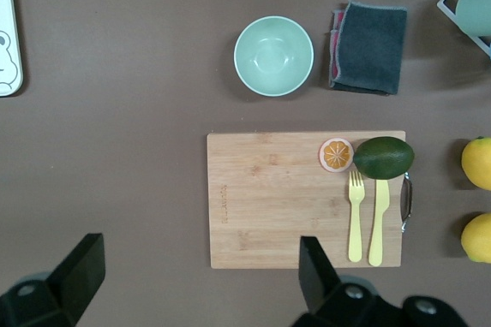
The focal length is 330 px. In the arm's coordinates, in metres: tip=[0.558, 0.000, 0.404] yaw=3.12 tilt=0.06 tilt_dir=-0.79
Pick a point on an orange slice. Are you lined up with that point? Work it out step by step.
Orange slice: pixel (336, 151)
Going straight down, the gripper lands at: (229, 141)
Gap right in the image ≈ 0.176 m
Gap up in the image ≈ -0.018 m
Image right, in the arm's axes = (cos(yaw), sin(yaw)) = (cos(3.12), sin(3.12)) = (-1.000, 0.022)
Image up, in the arm's axes = (-sin(yaw), cos(yaw)) = (-0.022, -1.000)
Move = gap right × image right + gap up × image up = 0.176 × (-1.000, 0.022) + (-0.018) × (-0.022, -1.000) = (-0.176, 0.022) m
Target = tip + move = (0.558, 0.000) + (-0.176, 0.022) = (0.382, 0.022) m
Length of the move = √((-0.176)² + 0.022²) = 0.177 m
Lined up (within 0.02 m)? 0.177 ≥ 0.02, so no
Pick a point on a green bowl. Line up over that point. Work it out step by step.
Green bowl: pixel (272, 50)
Going straight down, the gripper lands at: (229, 141)
Gap right in the image ≈ 0.073 m
Gap up in the image ≈ 0.149 m
Image right, in the arm's axes = (cos(yaw), sin(yaw)) = (cos(3.12), sin(3.12)) = (-1.000, 0.022)
Image up, in the arm's axes = (-sin(yaw), cos(yaw)) = (-0.022, -1.000)
Move = gap right × image right + gap up × image up = 0.073 × (-1.000, 0.022) + 0.149 × (-0.022, -1.000) = (-0.076, -0.147) m
Target = tip + move = (0.558, 0.000) + (-0.076, -0.147) = (0.482, -0.147) m
Length of the move = √((-0.076)² + (-0.147)²) = 0.165 m
Lined up before the move (within 0.02 m)? 0.165 ≥ 0.02, so no
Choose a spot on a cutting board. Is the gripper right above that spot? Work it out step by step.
Cutting board: pixel (272, 193)
Going straight down, the gripper lands at: (229, 141)
Gap right in the image ≈ 0.073 m
Gap up in the image ≈ -0.089 m
Image right, in the arm's axes = (cos(yaw), sin(yaw)) = (cos(3.12), sin(3.12)) = (-1.000, 0.022)
Image up, in the arm's axes = (-sin(yaw), cos(yaw)) = (-0.022, -1.000)
Move = gap right × image right + gap up × image up = 0.073 × (-1.000, 0.022) + (-0.089) × (-0.022, -1.000) = (-0.071, 0.091) m
Target = tip + move = (0.558, 0.000) + (-0.071, 0.091) = (0.487, 0.091) m
Length of the move = √((-0.071)² + 0.091²) = 0.115 m
Lined up (within 0.02 m)? 0.115 ≥ 0.02, so no
